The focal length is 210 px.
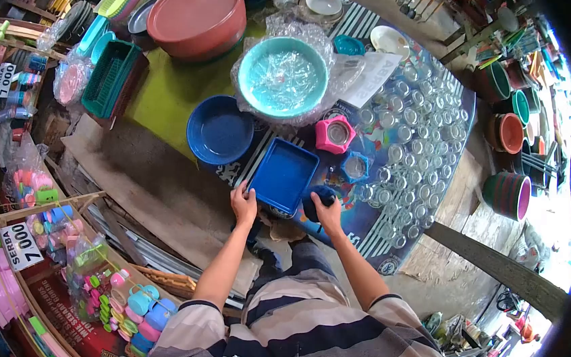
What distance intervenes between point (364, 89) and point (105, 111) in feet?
3.630

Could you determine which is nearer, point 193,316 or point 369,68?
point 193,316

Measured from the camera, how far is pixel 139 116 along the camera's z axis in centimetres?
79.8

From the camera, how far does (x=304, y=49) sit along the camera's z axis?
0.628 metres

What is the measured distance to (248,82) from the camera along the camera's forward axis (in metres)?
0.656

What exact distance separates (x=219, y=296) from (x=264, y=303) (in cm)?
15.2

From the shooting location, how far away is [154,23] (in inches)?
21.20

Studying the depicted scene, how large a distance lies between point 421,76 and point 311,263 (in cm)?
87.5

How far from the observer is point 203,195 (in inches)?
57.03

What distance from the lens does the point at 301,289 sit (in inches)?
20.13

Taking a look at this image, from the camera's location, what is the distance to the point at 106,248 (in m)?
0.748

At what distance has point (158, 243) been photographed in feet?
4.010

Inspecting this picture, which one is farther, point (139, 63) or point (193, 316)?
point (139, 63)

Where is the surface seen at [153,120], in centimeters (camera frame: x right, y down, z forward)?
(-61.1, -27.1, 80.0)

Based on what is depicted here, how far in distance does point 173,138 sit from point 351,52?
865 millimetres

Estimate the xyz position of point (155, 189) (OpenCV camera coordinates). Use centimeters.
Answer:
(-103.3, 8.5, 143.3)

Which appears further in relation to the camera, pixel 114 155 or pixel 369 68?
pixel 114 155

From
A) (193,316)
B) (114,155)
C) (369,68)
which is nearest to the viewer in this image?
(193,316)

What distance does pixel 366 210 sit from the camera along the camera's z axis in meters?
0.820

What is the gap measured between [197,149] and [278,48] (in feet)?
1.582

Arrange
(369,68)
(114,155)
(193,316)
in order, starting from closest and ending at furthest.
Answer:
1. (193,316)
2. (369,68)
3. (114,155)

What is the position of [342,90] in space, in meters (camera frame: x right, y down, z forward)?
(0.196, -0.297, 0.645)

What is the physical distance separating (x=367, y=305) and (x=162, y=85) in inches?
45.83
